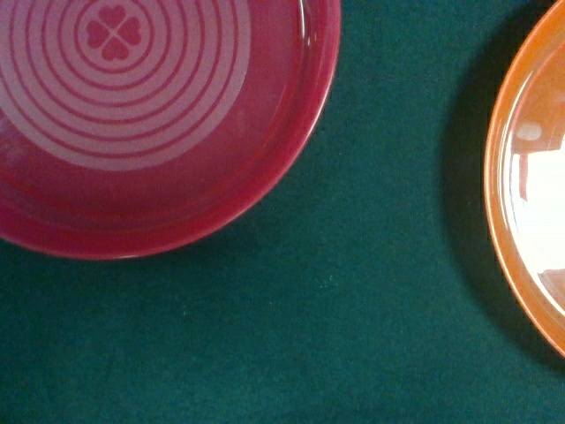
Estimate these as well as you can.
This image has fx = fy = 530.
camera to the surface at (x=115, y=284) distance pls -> Maybe 23.0 cm.
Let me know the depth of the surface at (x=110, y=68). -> Maybe 22.6 cm.
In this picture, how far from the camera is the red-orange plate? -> I'd estimate 22.4 cm.
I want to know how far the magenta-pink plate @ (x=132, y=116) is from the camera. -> Estimated at 22.7 cm.
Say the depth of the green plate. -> I can't answer that: there isn't a green plate in the photo.
